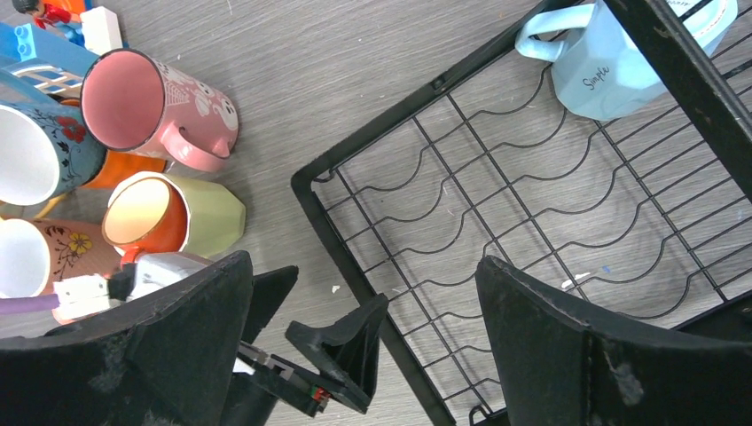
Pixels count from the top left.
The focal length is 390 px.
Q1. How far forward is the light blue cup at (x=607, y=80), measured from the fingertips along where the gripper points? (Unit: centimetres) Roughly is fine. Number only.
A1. 15

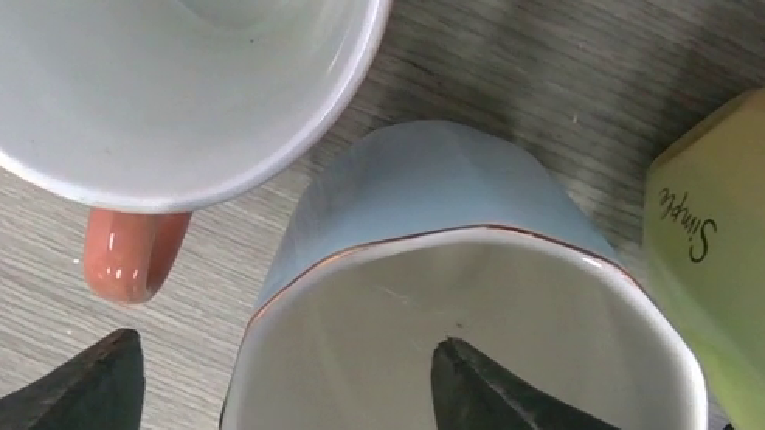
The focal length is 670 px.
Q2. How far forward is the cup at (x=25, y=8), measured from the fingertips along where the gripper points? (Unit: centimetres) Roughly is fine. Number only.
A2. 3

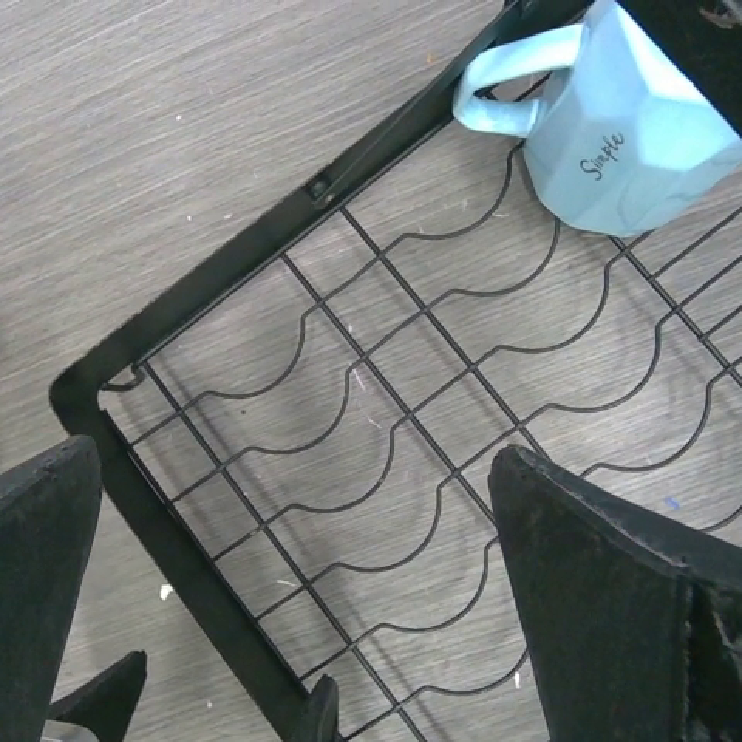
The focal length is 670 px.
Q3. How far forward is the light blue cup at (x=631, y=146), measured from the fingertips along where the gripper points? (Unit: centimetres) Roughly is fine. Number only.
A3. 13

